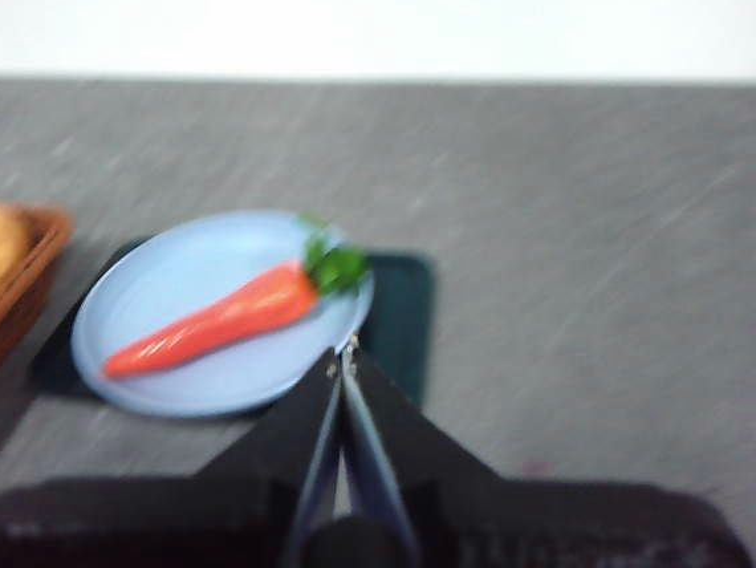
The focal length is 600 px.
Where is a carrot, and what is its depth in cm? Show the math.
Location: (283, 292)
Edges: (141, 373), (354, 248)
Span in the image = sqrt((354 - 141)^2 + (373 - 248)^2) = 247 px
Physical span ≈ 16.2 cm
Distance = focal length * physical span / span in the image = 600 * 16.2 / 247 = 39.4 cm
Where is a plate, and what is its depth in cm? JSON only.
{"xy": [200, 259], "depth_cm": 47.5}
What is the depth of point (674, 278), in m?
0.445
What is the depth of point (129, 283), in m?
0.449
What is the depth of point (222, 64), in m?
0.791
